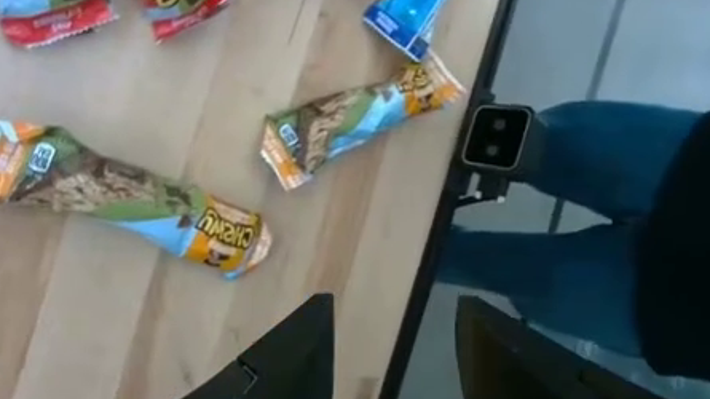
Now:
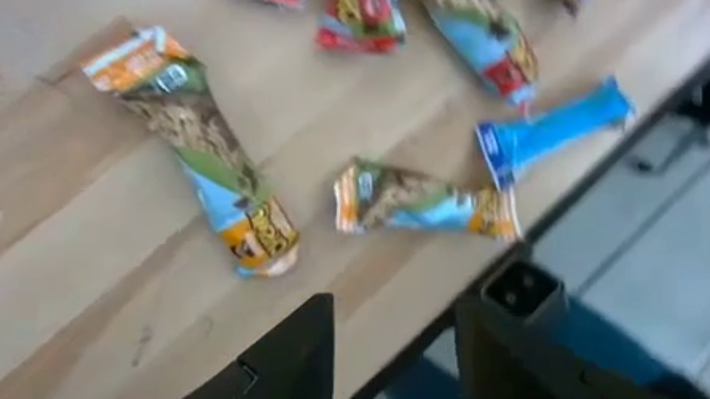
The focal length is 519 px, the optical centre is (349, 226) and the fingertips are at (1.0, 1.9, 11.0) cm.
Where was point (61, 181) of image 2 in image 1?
[21, 296]
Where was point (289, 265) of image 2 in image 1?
[269, 245]
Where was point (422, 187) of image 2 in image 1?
[343, 105]
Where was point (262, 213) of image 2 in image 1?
[210, 218]
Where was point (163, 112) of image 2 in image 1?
[56, 191]
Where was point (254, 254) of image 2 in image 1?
[228, 256]
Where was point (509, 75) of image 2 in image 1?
out of view
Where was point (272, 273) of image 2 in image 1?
[257, 261]
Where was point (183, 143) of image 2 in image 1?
[93, 205]
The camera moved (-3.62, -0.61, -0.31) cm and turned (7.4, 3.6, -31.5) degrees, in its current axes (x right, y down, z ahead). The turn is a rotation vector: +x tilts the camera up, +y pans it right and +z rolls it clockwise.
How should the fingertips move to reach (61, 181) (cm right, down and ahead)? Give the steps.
In image 1: (21, 296)
Lens distortion: small
Corrected for the turn = (21, 296) rotated by (-7.4, -3.6, 31.5) degrees = (-32, 165)
Disparity in x = -32 - 61 = -93 px
Pixels from centre = -32 - 349 = -381 px
Depth = (focal length * move right - pixels from centre * move ahead) / disparity = (519 * (-3.62) - (-381) * (-0.31)) / (-93) = (-1878.78 - 118.11) / (-93) = -1996.89 / (-93) = 21.5 cm
Right of the camera = (x - centre x) * depth / focal length = (61 - 349) * 21.5 / 519 = -11.9 cm
Down from the camera = (y - centre y) * depth / focal length = (181 - 226) * 21.5 / 519 = -1.9 cm
From the fingertips = (right, down, depth) - fingertips = (-11.9, -1.9, 21.5) - (1.0, 1.9, 11.0) = (-12.9, -3.8, 10.5) cm
Between the fingers? no
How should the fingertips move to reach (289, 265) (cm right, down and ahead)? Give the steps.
In image 1: (269, 245)
Lens distortion: small
Corrected for the turn = (269, 245) rotated by (-7.4, -3.6, 31.5) degrees = (220, 255)
Disparity in x = 220 - 289 = -69 px
Pixels from centre = 220 - 349 = -129 px
Depth = (focal length * move right - pixels from centre * move ahead) / disparity = (519 * (-3.62) - (-129) * (-0.31)) / (-69) = (-1878.78 - 39.99) / (-69) = -1918.77 / (-69) = 27.8 cm
Right of the camera = (x - centre x) * depth / focal length = (289 - 349) * 27.8 / 519 = -3.2 cm
Down from the camera = (y - centre y) * depth / focal length = (265 - 226) * 27.8 / 519 = 2.1 cm
From the fingertips = (right, down, depth) - fingertips = (-3.2, 2.1, 27.8) - (1.0, 1.9, 11.0) = (-4.2, 0.2, 16.8) cm
Between the fingers? no
